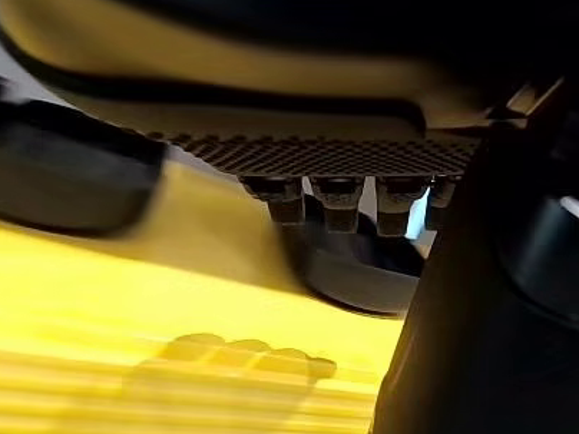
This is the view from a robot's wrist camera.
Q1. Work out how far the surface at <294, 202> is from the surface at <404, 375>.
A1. Roughly 0.080 m

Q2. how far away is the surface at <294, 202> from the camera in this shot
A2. Roughly 0.141 m

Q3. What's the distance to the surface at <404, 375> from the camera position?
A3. Roughly 0.069 m

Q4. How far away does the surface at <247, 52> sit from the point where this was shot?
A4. Roughly 0.052 m

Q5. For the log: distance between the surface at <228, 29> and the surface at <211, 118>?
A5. Roughly 0.019 m

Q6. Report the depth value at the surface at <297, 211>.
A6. Roughly 0.143 m

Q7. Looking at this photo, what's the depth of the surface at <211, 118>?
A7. Roughly 0.067 m

